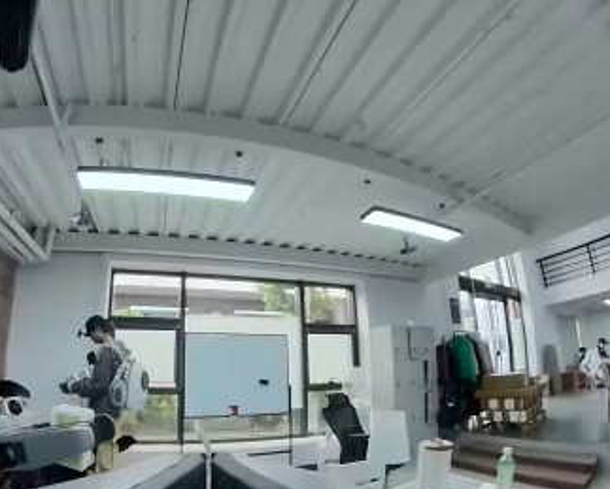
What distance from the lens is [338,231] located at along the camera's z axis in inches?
144.34

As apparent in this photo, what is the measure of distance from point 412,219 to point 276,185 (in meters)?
1.219

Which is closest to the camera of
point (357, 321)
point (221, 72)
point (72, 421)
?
point (72, 421)

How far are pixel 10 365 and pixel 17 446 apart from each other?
3.464 meters

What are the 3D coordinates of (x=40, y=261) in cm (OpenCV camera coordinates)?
(-298.9, 2.9, 241.1)

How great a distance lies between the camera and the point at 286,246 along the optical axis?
12.875 ft

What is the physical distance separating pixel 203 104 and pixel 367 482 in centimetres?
240.5

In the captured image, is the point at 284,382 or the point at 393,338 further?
the point at 393,338

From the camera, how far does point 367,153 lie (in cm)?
233.2

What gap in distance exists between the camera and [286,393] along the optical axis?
2928 mm

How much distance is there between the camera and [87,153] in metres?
1.769

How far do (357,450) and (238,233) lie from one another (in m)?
2.676

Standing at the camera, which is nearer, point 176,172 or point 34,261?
point 176,172

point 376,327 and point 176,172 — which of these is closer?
point 176,172

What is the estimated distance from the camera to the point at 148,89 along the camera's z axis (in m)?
1.511

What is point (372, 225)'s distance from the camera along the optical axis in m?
3.597

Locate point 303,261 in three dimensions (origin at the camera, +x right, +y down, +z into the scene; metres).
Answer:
(-0.020, 0.224, 3.963)

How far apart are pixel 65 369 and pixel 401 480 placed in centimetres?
401.3

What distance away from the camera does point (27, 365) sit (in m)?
1.895

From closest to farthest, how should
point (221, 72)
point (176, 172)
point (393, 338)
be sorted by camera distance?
point (221, 72) < point (176, 172) < point (393, 338)

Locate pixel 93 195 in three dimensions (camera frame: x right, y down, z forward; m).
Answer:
(-1.880, -0.561, 2.209)

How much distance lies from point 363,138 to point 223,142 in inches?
40.87

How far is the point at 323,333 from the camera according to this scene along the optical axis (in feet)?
13.542
